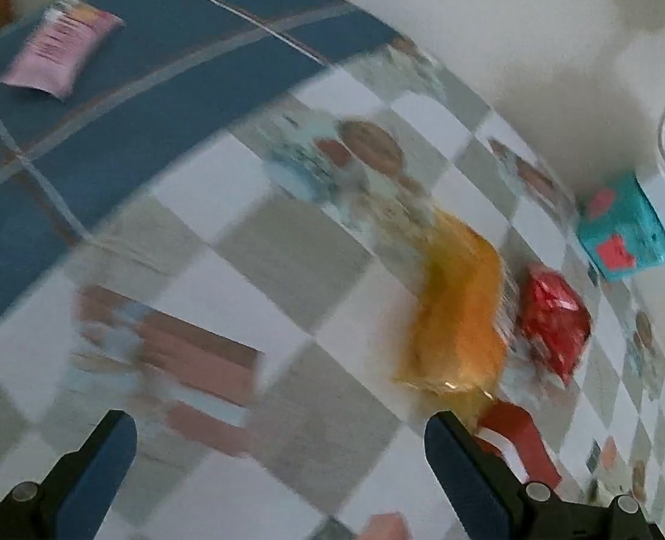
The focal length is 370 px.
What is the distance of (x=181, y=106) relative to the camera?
0.201 m

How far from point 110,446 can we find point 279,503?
0.092 m

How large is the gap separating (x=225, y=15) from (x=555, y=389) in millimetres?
396

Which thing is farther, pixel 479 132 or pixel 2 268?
pixel 479 132

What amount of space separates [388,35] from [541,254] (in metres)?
0.254

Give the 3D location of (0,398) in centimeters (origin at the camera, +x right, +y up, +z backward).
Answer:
(-14.5, -5.3, -10.6)

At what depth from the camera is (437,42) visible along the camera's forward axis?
1.075 feet

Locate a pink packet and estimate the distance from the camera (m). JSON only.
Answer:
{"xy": [61, 47], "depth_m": 0.158}

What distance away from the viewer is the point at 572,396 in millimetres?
230

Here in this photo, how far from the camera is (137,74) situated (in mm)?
201

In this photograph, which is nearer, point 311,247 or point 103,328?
point 103,328

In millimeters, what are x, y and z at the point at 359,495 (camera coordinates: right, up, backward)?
(16, -105, -151)

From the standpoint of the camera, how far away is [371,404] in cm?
17.1

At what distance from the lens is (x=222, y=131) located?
0.202 meters

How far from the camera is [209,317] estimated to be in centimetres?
15.9

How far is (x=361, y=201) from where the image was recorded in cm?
21.6

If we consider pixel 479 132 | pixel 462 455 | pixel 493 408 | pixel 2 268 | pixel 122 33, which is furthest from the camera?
pixel 479 132

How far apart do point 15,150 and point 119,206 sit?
8.9 cm
